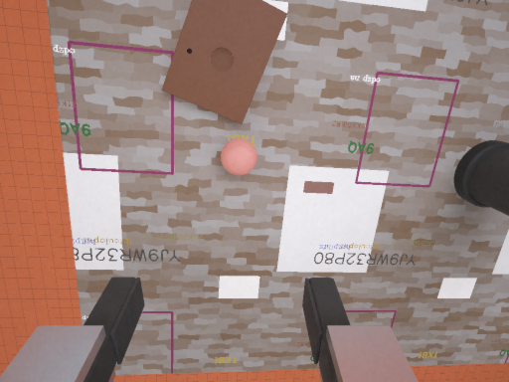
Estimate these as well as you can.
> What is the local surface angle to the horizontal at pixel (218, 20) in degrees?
0°.
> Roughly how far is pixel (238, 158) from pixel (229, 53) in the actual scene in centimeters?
11.6 cm.
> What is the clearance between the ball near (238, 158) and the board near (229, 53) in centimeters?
1.7 cm.
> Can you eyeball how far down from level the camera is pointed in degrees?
70°.
